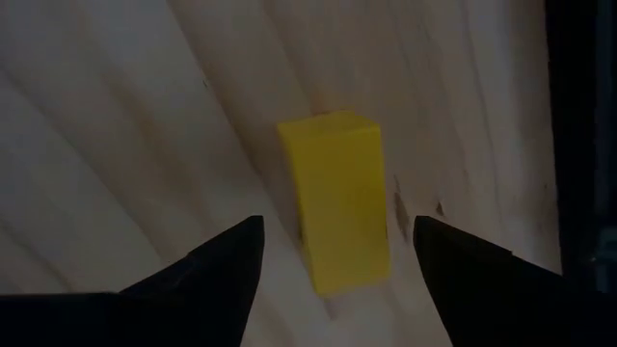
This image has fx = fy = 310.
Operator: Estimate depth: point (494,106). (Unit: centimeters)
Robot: About 12.7 centimeters
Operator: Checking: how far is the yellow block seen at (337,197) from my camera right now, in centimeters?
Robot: About 9.6 centimeters
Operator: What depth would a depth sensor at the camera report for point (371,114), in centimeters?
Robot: About 11.7 centimeters
